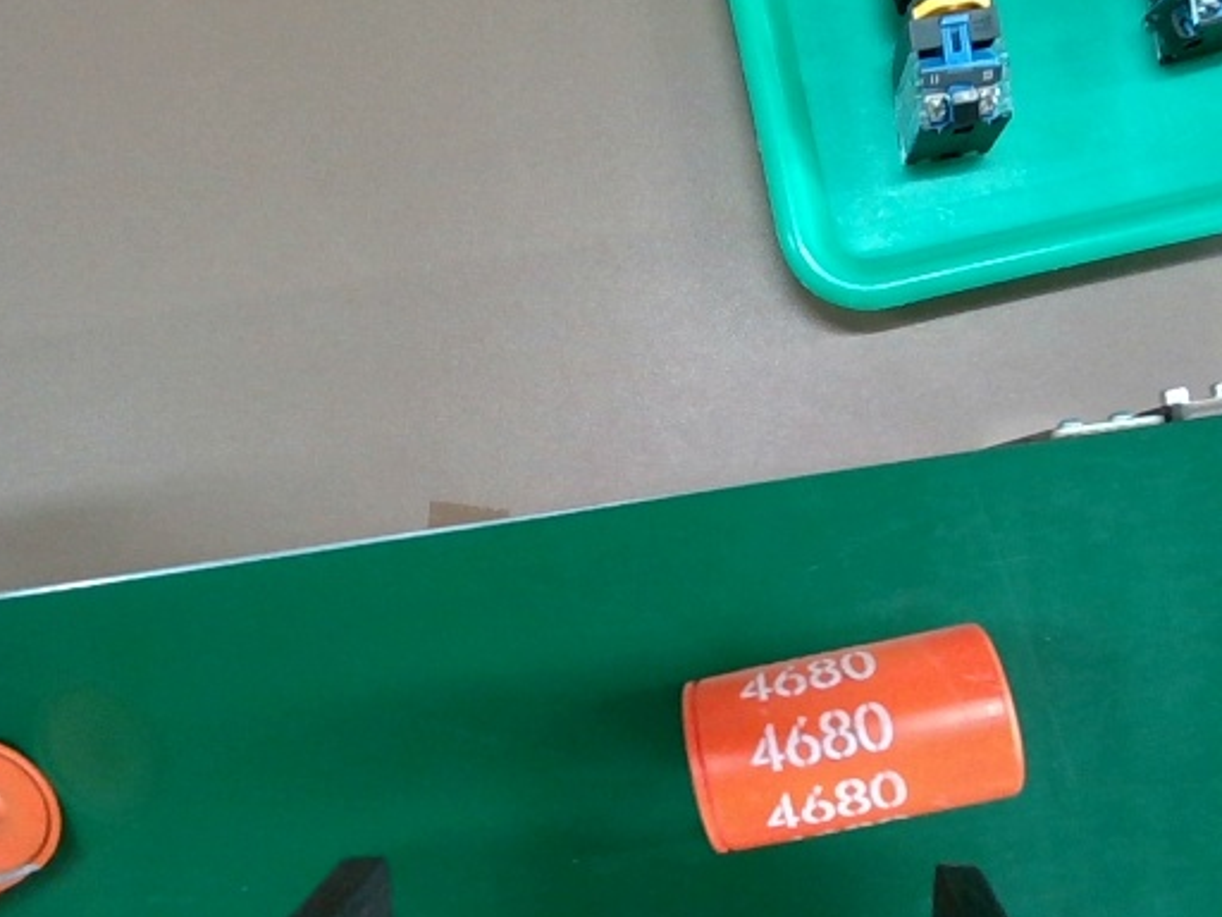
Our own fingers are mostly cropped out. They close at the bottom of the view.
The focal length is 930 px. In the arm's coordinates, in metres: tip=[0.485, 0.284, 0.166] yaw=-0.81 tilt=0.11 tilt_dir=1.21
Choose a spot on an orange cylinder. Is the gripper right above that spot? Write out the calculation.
Orange cylinder: pixel (893, 729)
Going straight down, the gripper lands at: (688, 825)
Offset right in the image: about 0.045 m
Offset up in the image: about 0.021 m
Image right, in the arm's axes = (cos(yaw), sin(yaw)) = (cos(-0.81), sin(-0.81)) = (0.689, -0.724)
Image up, in the arm's axes = (-sin(yaw), cos(yaw)) = (0.724, 0.689)
Move = offset right * image right + offset up * image up = 0.045 * (0.689, -0.724) + 0.021 * (0.724, 0.689) = (0.046, -0.018) m
Goal = tip + move = (0.485, 0.284) + (0.046, -0.018) = (0.531, 0.266) m
Distance to move = sqrt(0.046^2 + (-0.018)^2) = 0.049 m
Lined up (within 0.02 m)? 0.049 >= 0.02, so no
